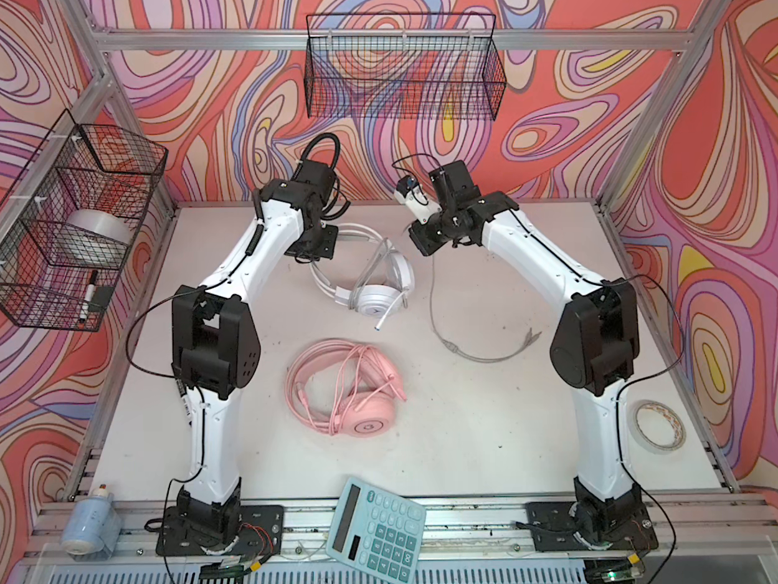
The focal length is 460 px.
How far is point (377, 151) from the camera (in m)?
1.17
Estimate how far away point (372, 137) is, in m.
1.14
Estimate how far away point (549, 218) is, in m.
1.23
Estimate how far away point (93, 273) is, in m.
0.76
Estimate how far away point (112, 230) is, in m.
0.74
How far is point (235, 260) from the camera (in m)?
0.58
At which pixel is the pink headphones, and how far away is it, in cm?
(377, 389), 77.3 cm
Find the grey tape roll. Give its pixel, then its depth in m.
(87, 237), 0.714 m
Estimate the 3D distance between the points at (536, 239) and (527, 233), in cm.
1.6
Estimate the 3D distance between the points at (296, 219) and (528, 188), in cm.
83.8
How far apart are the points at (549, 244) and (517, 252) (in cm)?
4.2
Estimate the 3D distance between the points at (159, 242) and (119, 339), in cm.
29.0
